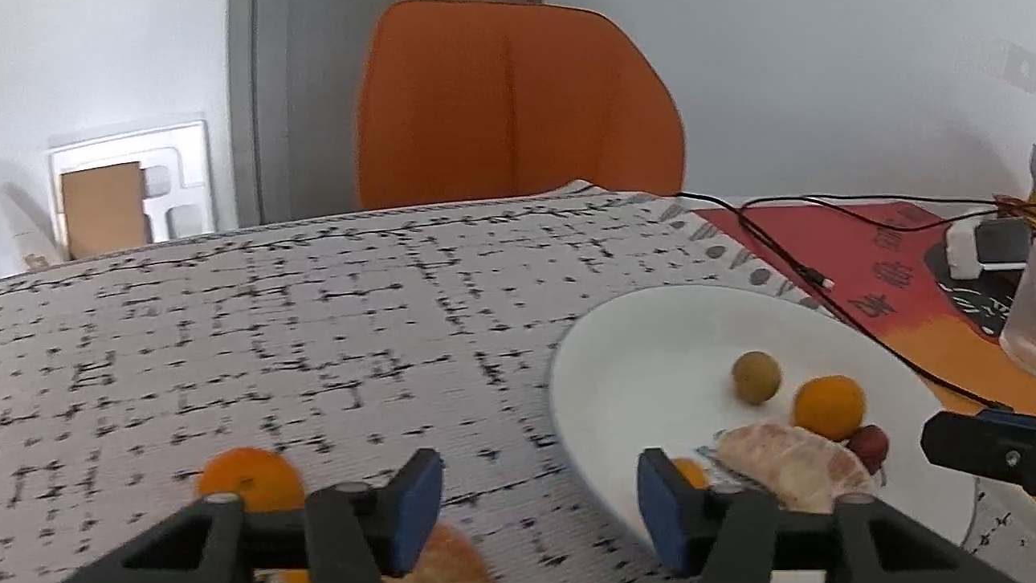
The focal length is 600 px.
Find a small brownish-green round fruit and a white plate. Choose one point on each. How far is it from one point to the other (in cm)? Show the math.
Small brownish-green round fruit: at (756, 377), depth ≈ 28.9 cm
White plate: at (639, 377), depth ≈ 29.0 cm
Difference across the image ≈ 6.0 cm
Depth difference = 29.0 - 28.9 = 0.1 cm
Total distance = √(difference across the image² + depth difference²) = √(6.0² + 0.1²) = 6.0 cm
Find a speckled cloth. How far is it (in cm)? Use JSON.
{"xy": [68, 398], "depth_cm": 23.3}
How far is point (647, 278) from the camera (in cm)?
40.9
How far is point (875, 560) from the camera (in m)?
0.070
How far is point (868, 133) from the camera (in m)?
0.818
